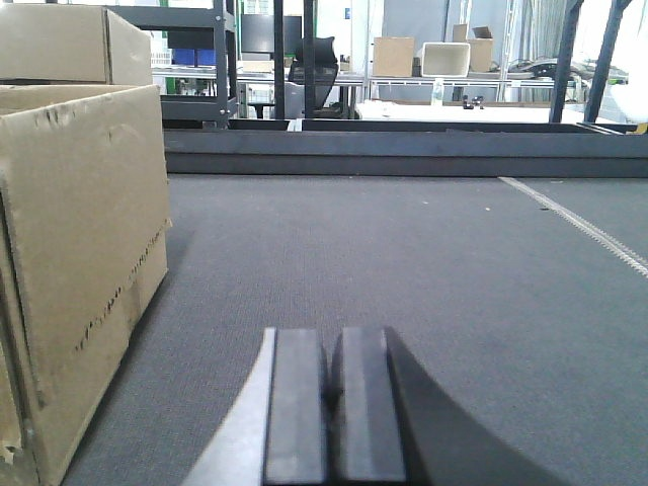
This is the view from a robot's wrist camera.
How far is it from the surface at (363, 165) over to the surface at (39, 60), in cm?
62.9
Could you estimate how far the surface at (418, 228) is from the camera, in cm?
69.6
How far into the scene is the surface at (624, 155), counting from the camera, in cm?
96.1
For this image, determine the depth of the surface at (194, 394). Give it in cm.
36.0
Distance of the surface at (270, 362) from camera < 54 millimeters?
no
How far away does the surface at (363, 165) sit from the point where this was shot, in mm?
951
